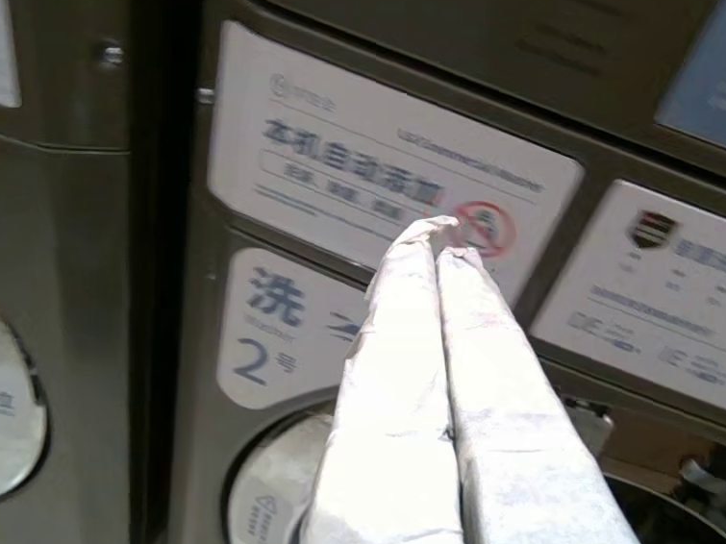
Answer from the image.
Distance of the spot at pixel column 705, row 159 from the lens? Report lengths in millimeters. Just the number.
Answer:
304
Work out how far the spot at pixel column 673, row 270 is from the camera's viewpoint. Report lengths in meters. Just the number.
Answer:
0.335
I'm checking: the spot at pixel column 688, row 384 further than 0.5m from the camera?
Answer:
No
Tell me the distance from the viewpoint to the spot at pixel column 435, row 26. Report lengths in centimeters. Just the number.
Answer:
32.3
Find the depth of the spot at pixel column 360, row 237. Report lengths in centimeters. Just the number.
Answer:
39.9
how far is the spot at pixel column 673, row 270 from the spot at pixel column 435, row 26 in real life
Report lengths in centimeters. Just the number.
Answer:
18.1
